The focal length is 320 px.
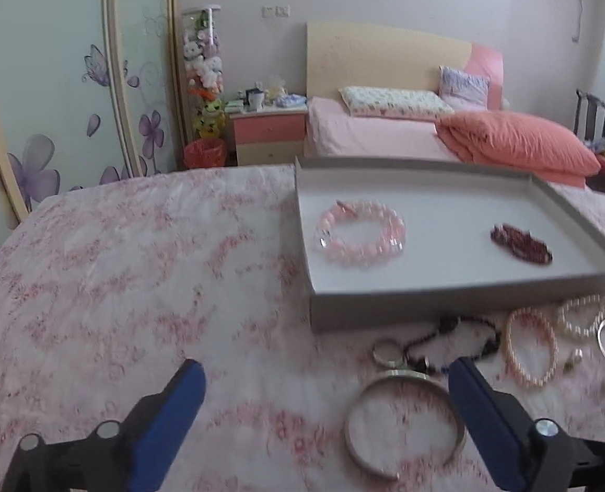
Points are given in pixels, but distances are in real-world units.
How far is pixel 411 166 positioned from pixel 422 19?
2150 millimetres

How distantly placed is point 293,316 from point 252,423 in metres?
0.08

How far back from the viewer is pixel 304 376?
0.17m

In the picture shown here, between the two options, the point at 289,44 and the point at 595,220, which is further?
the point at 289,44

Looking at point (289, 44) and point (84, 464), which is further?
point (289, 44)

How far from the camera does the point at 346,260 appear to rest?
0.815 feet

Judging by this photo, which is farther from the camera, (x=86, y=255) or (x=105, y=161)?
(x=105, y=161)

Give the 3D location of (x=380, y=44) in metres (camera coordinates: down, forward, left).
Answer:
(-1.360, 1.797, -0.485)

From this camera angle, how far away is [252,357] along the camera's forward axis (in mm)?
182

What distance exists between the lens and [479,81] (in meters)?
1.82

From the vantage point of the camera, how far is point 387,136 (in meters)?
1.43

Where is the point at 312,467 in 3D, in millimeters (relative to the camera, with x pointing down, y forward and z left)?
(106, 128, -3)

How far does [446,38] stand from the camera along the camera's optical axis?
1.75 metres

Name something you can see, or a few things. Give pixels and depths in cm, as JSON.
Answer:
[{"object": "bed", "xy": [94, 276], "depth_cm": 24.3}, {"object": "open silver cuff", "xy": [403, 425], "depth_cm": 14.3}]

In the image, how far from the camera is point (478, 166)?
351 millimetres

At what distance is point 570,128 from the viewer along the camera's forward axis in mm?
2079

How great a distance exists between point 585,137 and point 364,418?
288.3 cm

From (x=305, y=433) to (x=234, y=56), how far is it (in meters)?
2.24
